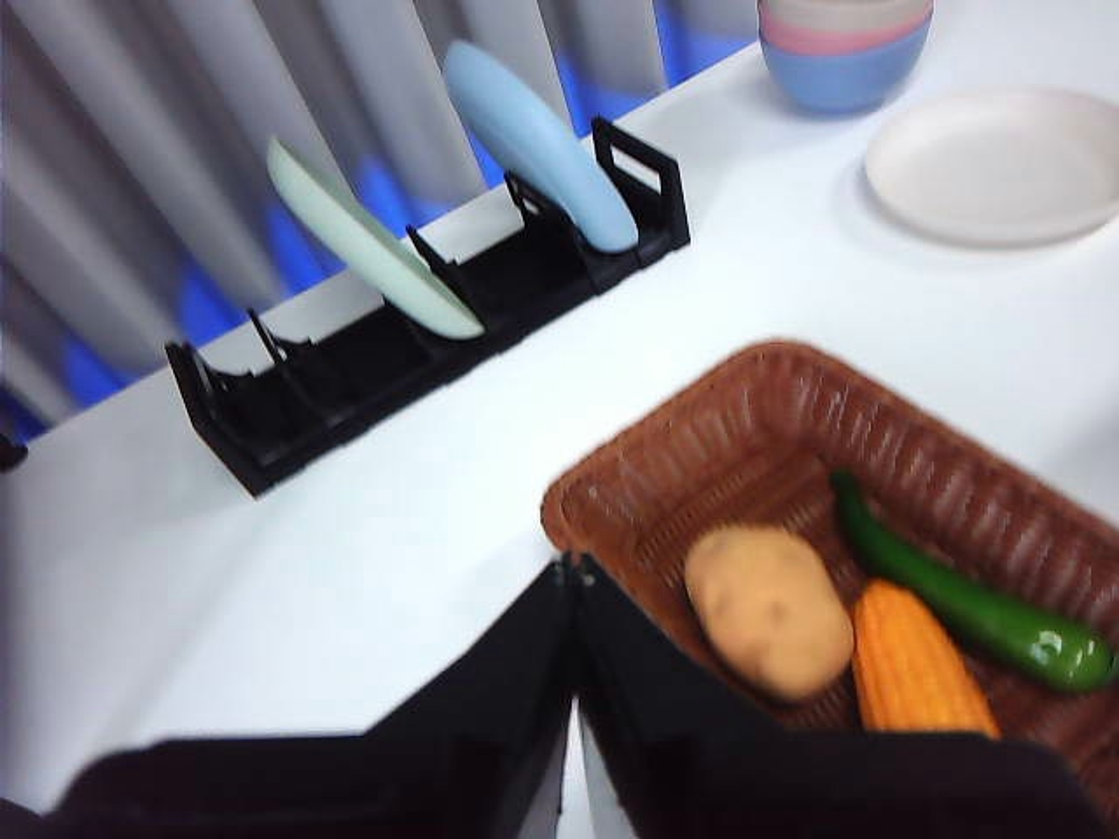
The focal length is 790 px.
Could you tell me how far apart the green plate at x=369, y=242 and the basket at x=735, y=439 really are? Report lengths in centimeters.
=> 25.7 centimeters
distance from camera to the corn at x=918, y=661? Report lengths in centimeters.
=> 33.9 centimeters
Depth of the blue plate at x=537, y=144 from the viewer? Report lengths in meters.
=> 0.533 meters
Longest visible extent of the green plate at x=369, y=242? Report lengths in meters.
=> 0.178 meters
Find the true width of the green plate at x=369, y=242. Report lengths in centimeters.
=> 3.5 centimeters
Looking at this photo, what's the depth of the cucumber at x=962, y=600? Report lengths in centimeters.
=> 35.8 centimeters
